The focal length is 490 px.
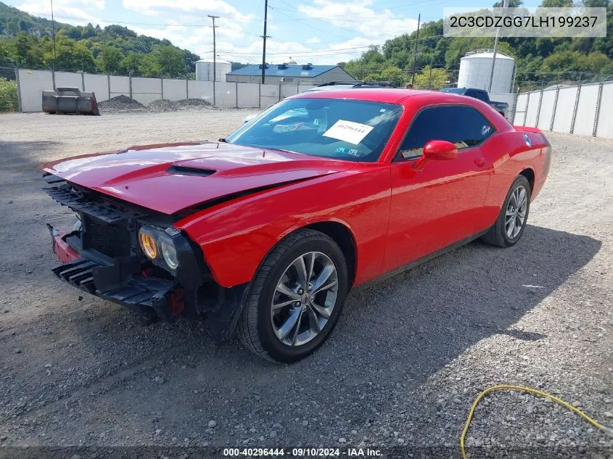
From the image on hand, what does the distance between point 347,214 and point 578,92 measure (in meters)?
25.4

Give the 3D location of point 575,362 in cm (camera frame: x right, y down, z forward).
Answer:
(174, 86, 315)

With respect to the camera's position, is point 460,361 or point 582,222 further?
point 582,222

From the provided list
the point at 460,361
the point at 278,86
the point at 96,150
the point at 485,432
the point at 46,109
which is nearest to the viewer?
the point at 485,432

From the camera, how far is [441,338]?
3.40 metres

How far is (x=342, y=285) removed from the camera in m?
3.21

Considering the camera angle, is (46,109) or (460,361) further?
(46,109)

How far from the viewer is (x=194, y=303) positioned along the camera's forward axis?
2.62 m

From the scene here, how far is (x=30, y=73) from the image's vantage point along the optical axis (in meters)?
28.0

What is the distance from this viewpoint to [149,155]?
3424 millimetres

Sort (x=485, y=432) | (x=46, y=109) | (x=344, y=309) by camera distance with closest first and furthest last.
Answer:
1. (x=485, y=432)
2. (x=344, y=309)
3. (x=46, y=109)

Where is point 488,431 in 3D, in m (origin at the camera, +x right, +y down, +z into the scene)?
(0.93, 1.04, 2.51)

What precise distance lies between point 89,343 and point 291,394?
1.38m

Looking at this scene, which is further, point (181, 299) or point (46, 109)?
point (46, 109)

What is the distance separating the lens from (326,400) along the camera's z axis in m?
2.69

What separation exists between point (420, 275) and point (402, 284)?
30cm

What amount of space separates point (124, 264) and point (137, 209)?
1.05ft

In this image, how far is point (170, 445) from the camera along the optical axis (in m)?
2.33

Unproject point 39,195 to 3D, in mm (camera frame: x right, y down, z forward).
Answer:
(-3759, -480, 6871)

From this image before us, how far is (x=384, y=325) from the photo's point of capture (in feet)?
11.6

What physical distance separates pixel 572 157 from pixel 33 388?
1449 centimetres

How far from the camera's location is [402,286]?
13.9ft

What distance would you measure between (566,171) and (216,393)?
1074cm
